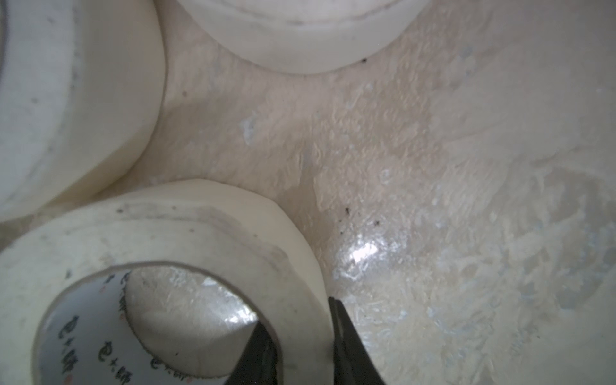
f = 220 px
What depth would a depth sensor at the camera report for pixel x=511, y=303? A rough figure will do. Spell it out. eleven centimetres
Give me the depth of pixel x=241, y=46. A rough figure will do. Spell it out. seven centimetres
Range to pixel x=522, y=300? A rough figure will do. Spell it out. eleven centimetres
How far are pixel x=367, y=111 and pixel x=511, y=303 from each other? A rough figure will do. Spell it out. twelve centimetres
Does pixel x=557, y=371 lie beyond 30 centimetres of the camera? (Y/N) N
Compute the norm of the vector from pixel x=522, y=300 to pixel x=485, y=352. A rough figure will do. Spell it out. three centimetres
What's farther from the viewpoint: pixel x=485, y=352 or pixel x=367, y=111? pixel x=485, y=352
